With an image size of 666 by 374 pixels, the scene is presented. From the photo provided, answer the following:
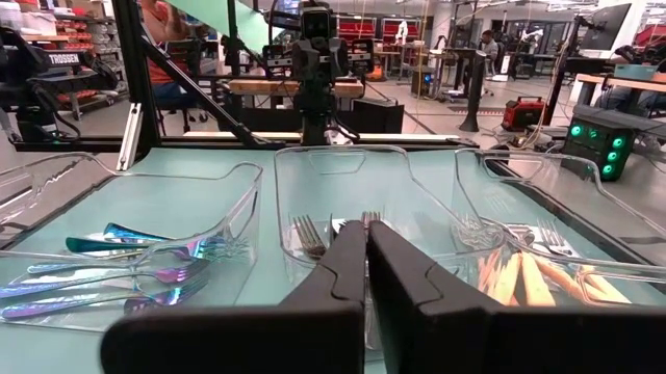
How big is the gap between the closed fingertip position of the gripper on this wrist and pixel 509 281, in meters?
0.295

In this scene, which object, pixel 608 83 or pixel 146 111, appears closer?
pixel 146 111

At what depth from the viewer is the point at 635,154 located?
312.6cm

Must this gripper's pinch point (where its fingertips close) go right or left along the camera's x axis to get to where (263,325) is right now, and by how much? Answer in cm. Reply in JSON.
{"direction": "left", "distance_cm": 1.8}

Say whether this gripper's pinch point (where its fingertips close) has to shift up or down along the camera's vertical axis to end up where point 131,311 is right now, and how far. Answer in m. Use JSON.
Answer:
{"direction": "down", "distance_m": 0.095}

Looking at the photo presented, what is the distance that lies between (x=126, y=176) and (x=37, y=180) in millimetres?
142

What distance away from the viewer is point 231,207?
49.4 centimetres

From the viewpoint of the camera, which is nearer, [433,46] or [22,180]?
[22,180]

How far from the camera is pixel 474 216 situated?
1.588ft

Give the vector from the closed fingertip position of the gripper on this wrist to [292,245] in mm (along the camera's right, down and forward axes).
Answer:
(-55, 53, 303)

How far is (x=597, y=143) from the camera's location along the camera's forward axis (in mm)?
2811

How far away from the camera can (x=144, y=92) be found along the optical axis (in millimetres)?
687

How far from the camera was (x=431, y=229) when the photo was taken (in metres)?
0.452

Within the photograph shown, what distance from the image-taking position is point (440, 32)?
434.2 cm

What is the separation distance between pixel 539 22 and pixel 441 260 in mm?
4946

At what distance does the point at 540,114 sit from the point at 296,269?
13.705 ft

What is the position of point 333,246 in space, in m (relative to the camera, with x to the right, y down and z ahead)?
(0.001, 0.015, 0.087)

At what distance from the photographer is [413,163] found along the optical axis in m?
0.683

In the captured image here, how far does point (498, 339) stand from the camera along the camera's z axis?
0.036 meters

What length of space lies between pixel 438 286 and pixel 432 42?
4905mm

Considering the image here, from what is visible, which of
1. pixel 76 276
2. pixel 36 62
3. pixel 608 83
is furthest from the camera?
pixel 608 83

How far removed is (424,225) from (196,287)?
11.50 inches

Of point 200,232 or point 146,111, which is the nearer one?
point 200,232

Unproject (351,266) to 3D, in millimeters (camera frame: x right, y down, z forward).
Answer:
(5, 18, 75)

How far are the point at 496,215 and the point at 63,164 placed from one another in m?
0.770

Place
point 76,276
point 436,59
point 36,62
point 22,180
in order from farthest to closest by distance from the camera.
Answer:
point 436,59 → point 36,62 → point 22,180 → point 76,276

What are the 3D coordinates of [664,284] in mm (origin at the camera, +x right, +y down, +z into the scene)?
(352, 103, 354)
